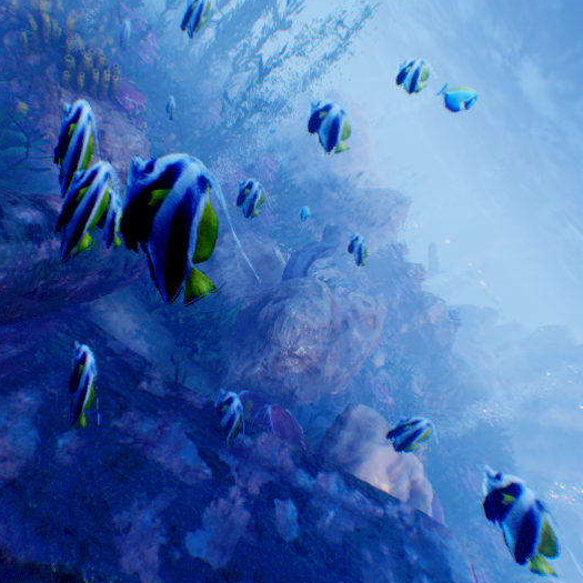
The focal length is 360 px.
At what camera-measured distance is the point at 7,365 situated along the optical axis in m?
3.50

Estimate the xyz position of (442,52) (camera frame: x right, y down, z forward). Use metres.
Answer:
(11.28, -18.02, 26.74)

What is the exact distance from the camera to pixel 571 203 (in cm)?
2465

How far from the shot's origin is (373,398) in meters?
11.5

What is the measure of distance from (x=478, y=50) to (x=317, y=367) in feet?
78.1

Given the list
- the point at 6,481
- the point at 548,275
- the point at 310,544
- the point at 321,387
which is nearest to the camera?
the point at 6,481

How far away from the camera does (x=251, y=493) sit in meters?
3.92

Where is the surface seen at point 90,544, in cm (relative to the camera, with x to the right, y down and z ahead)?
(-158, 198, 278)

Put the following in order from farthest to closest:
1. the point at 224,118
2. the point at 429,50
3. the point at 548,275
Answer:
the point at 548,275
the point at 429,50
the point at 224,118

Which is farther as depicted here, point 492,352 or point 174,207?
point 492,352

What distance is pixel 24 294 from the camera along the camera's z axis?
140 inches

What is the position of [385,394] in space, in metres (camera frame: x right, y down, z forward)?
(2.89, 3.19, 11.39)

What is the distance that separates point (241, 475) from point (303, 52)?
1057cm

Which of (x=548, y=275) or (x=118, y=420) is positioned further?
(x=548, y=275)

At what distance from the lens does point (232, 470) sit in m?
4.04

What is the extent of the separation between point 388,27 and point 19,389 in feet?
142

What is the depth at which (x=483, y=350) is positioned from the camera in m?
25.1

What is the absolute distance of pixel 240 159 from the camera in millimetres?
13298

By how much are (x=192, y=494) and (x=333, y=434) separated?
3.35 meters

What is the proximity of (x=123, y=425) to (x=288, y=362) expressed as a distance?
151 inches

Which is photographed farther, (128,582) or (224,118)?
(224,118)

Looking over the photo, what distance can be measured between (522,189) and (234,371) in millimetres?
34161

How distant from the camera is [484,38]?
19.8 m
